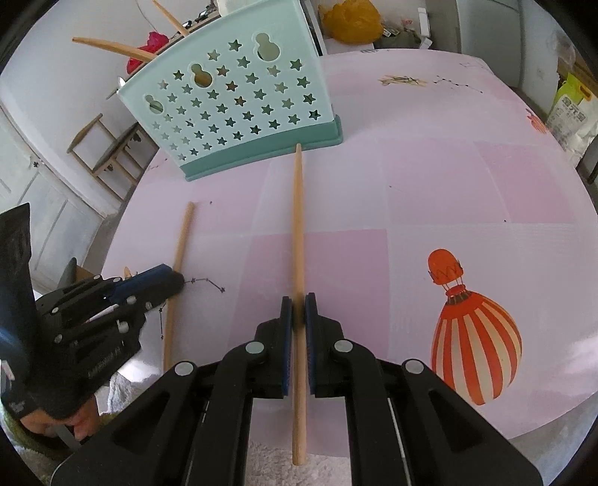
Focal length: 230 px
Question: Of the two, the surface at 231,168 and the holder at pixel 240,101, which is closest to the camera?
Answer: the holder at pixel 240,101

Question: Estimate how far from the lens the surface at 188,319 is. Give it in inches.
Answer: 5.9 inches

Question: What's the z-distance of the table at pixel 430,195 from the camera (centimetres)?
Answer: 13.8 centimetres

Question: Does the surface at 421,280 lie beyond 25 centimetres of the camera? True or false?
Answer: false

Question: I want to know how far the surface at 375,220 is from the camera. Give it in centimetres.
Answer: 14.3 centimetres

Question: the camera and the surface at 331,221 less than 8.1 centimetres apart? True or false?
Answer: false

